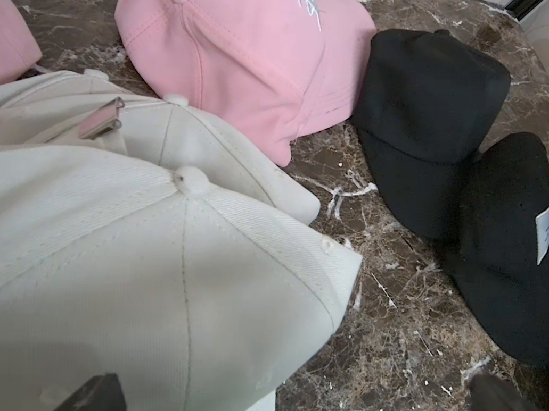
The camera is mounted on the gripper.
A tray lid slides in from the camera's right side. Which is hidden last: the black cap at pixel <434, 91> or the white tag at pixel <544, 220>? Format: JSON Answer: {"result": "the black cap"}
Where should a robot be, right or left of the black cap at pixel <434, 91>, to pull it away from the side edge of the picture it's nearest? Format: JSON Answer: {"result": "left"}
